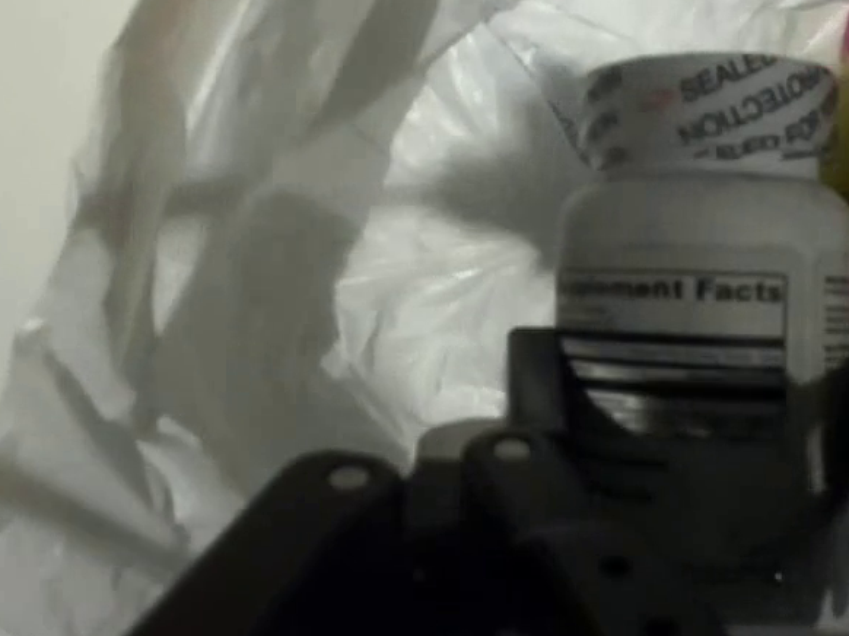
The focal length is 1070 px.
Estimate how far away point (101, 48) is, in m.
0.22
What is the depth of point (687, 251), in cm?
15.2
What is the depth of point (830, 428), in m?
0.15
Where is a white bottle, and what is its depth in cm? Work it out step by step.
Pixel: (711, 231)
Endpoints: (701, 437), (714, 56)
Size in pixels = √((714 − 701)² + (437 − 56)²) = 381 px
Actual size ≈ 5.4 cm
Distance = focal length × actual size / size in pixels = 1070 × 5.4 / 381 = 15.2 cm
